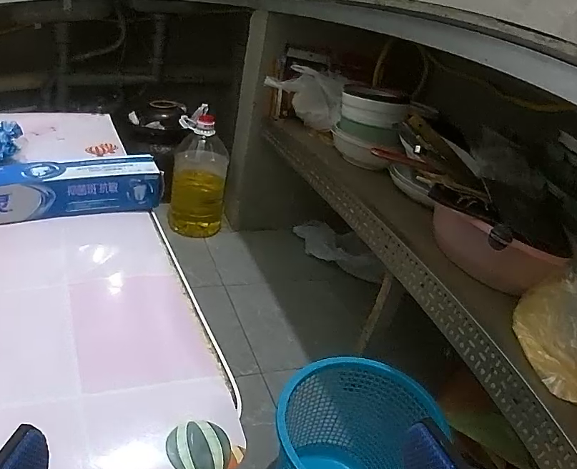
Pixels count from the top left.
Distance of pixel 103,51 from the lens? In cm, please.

136.7 cm

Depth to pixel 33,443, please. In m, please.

0.084 m

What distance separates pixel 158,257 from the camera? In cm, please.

30.5 cm

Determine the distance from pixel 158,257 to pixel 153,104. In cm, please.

118.0 cm

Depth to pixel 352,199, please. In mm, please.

801 mm

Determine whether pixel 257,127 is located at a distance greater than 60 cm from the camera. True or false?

true

